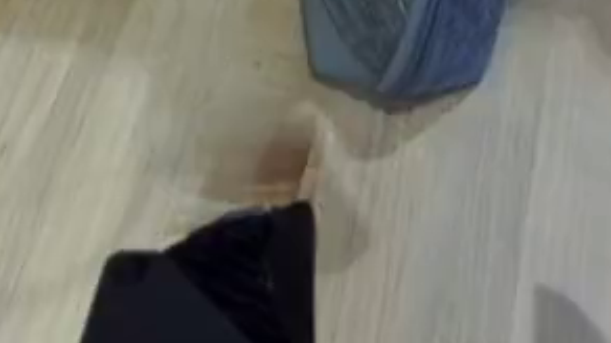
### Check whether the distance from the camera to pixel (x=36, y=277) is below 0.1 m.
no

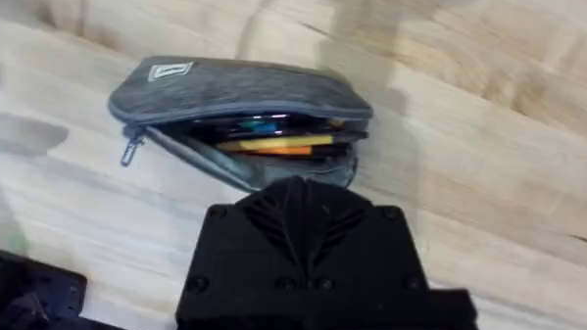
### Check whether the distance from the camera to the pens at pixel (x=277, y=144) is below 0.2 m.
no

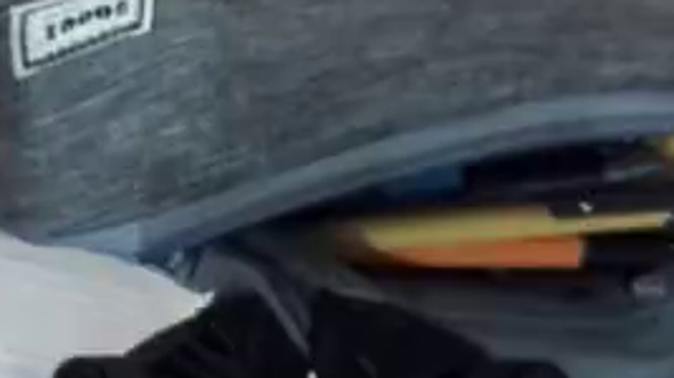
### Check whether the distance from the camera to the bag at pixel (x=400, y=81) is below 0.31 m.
yes

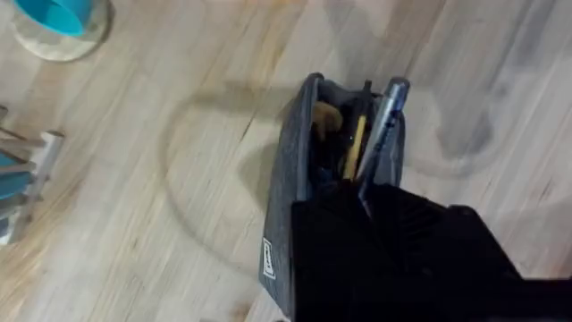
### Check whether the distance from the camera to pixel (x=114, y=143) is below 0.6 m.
yes

